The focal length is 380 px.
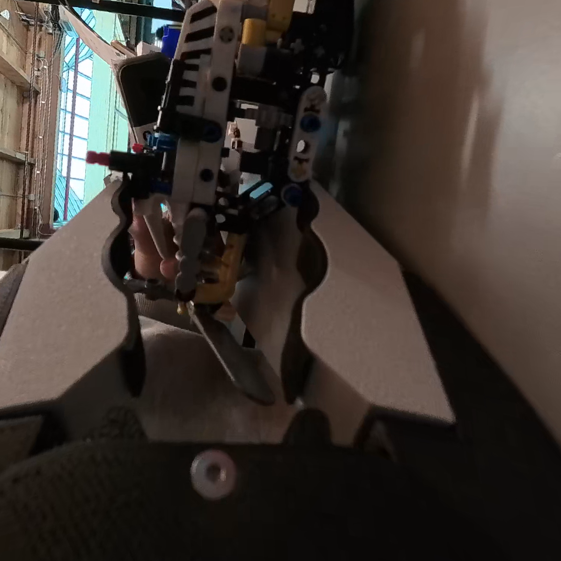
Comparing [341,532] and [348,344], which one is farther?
[348,344]

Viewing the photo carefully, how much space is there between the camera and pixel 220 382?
24.7cm

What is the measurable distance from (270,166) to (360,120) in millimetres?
36

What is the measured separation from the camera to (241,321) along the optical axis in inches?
11.79

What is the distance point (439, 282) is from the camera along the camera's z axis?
0.321ft

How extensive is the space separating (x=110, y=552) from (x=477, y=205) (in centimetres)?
8.6

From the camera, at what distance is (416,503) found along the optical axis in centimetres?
5.7

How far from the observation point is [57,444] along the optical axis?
0.208ft

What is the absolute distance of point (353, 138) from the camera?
0.444ft

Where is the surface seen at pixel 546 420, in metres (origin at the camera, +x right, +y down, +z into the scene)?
(0.042, 0.021, 0.075)

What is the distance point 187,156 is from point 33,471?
0.091 m

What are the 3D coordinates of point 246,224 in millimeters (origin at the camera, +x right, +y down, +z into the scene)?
(-13, -21, 136)

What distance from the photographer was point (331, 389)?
0.245ft

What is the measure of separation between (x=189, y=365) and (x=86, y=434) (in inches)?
7.62

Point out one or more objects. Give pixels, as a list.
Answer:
- long black axle (59,0)

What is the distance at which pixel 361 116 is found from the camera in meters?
0.131
